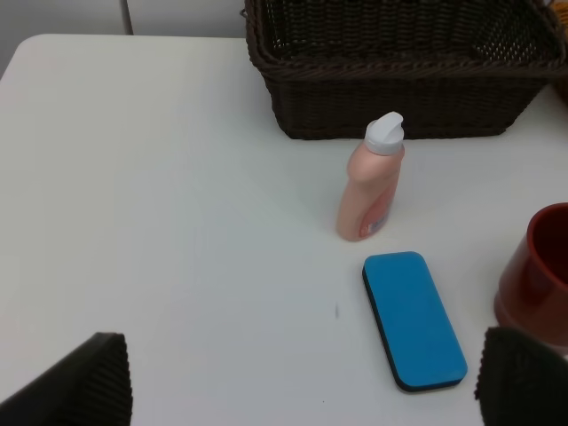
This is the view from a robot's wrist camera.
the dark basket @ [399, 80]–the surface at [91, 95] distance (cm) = 32.5
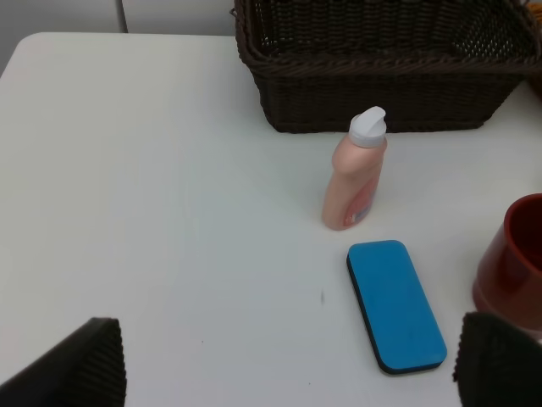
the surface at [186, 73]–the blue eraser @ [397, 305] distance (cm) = 36.6
